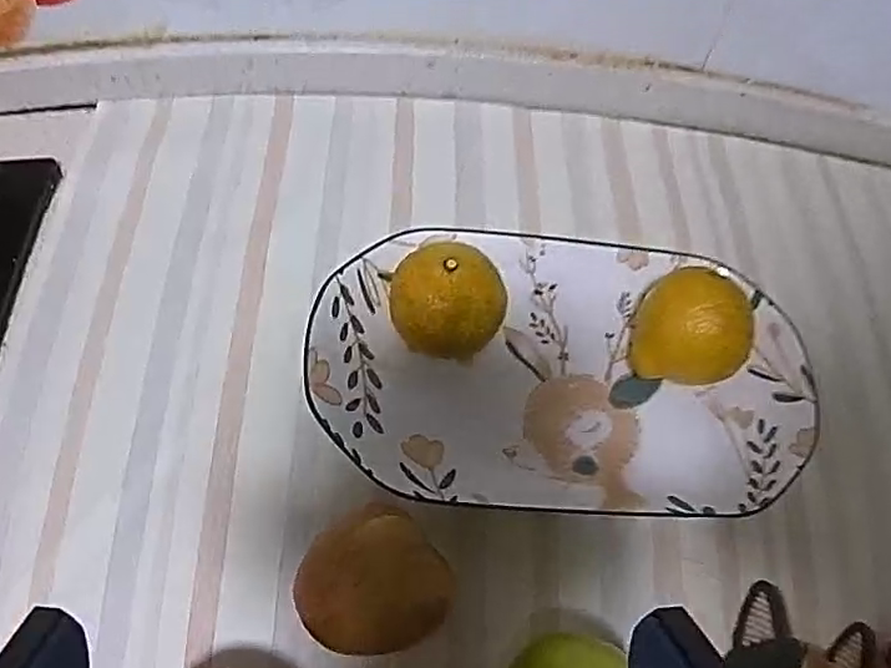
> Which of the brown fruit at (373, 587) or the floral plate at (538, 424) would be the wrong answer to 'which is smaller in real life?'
the floral plate
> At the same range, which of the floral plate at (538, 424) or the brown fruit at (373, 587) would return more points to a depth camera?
the floral plate
